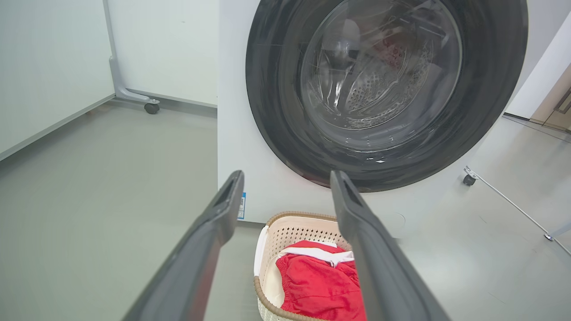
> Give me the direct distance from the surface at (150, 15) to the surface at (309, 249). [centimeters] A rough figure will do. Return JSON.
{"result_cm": 101}
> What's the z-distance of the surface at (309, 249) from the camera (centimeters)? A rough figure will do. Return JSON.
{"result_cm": 53}
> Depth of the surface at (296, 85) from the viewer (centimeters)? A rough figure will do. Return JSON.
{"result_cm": 43}
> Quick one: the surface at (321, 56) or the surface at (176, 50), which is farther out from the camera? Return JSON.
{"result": "surface at (176, 50)"}
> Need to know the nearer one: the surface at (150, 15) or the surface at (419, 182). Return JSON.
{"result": "surface at (419, 182)"}
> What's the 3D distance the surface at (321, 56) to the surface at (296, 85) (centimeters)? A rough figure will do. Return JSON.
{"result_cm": 7}
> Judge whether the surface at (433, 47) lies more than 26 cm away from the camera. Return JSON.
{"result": true}
